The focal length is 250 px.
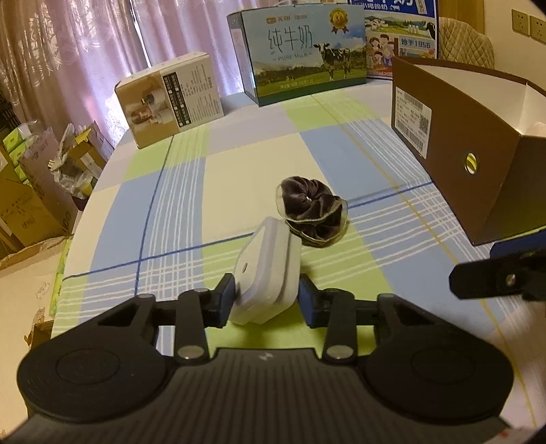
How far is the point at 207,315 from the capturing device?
10.1cm

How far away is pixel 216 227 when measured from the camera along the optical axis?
0.854 ft

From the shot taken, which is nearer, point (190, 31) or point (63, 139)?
point (63, 139)

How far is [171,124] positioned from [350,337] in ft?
1.549

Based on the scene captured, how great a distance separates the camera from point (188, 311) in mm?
83

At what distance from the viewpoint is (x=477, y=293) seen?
0.287 feet

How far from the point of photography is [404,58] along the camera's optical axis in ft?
0.890

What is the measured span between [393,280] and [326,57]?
464 mm

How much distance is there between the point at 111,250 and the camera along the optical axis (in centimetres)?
26.0

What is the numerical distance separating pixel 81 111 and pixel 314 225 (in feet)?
5.223

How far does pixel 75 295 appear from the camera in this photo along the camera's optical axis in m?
0.220

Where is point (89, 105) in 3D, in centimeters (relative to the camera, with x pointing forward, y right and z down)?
(112.4, -104.0, -65.9)

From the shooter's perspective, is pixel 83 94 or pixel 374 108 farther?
pixel 83 94

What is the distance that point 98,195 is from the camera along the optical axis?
35.2 centimetres

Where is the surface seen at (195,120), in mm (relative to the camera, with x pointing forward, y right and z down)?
(451, -135, -187)

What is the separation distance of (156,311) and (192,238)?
0.171 metres

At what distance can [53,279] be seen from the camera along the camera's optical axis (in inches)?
23.91

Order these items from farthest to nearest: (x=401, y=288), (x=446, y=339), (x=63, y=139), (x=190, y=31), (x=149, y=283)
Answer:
(x=190, y=31) → (x=63, y=139) → (x=149, y=283) → (x=401, y=288) → (x=446, y=339)

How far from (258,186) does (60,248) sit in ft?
2.848

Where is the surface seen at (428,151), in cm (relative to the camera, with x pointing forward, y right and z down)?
(25.1, 19.3, -7.8)

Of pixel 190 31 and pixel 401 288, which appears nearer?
pixel 401 288

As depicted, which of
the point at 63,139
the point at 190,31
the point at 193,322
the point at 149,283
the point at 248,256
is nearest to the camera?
the point at 193,322
